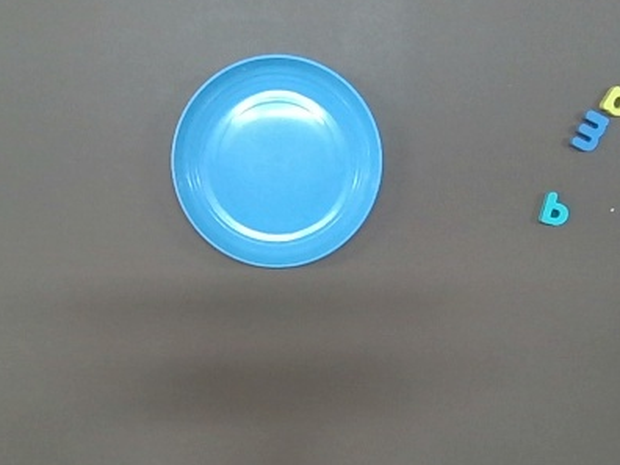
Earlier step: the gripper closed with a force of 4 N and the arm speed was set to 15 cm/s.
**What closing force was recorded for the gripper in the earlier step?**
The recorded closing force was 4 N.

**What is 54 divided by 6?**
54 divided by 6 is 9.

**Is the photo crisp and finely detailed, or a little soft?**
The photo is a little soft, with limited fine detail.

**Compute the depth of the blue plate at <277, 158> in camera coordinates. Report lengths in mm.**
589 millimetres

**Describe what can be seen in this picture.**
A round blue plate rests on a plain grey-brown surface, with three small colourful letter shapes near the right edge.

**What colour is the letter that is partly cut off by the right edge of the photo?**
The partly cut-off letter is yellow.

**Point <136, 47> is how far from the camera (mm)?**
571 millimetres

